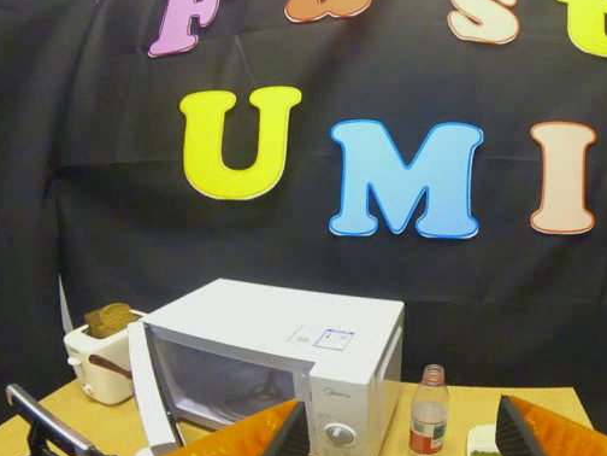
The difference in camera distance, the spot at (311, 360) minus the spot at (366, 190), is -40 centimeters.
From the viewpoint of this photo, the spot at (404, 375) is 87 centimeters away.
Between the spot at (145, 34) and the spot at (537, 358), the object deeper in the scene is the spot at (145, 34).
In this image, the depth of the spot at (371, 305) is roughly 66 centimeters.
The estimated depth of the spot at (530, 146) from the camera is 75 centimeters.
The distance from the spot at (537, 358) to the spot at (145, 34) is 150 centimeters.
